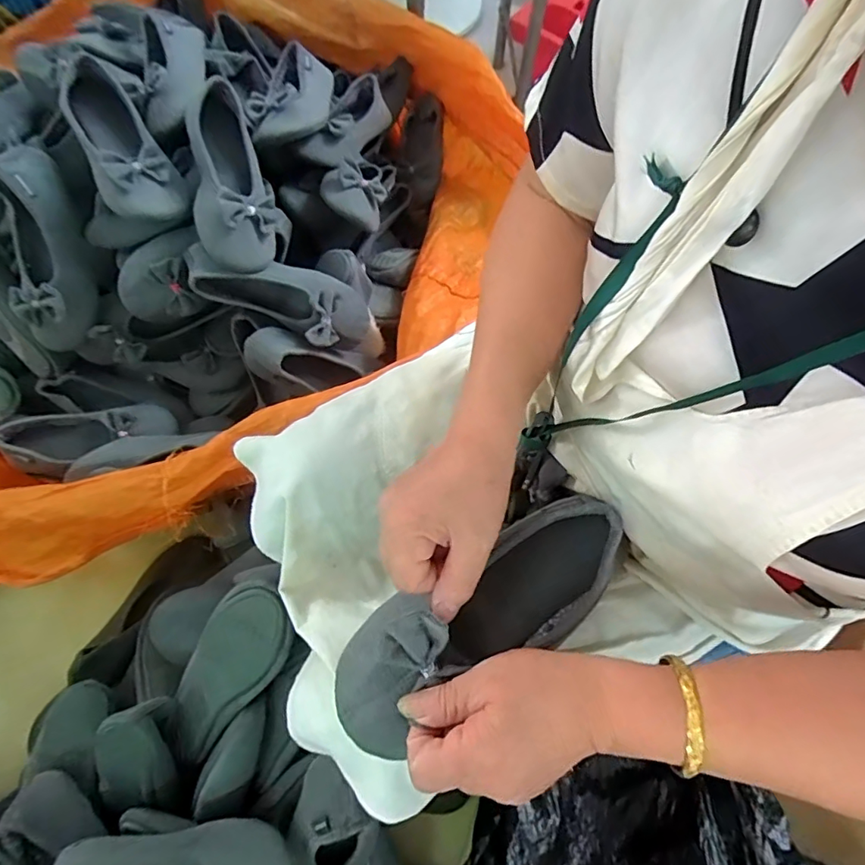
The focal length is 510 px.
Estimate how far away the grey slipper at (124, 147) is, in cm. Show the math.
Opposite edges: (70, 63), (174, 220)
True size across the line of sight ~ 24.0 cm
Size in the image = sqrt((174 - 70)**2 + (220 - 63)**2) = 188 px
Distance = focal length * true size / size in the image = 510 * 24.0 / 188 = 65.1 cm
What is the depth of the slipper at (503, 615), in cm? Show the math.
Opposite edges: (339, 720), (617, 513)
True size across the line of sight ~ 23.7 cm
Size in the image = sqrt((617 - 339)**2 + (720 - 513)**2) = 347 px
Distance = focal length * true size / size in the image = 510 * 23.7 / 347 = 34.8 cm
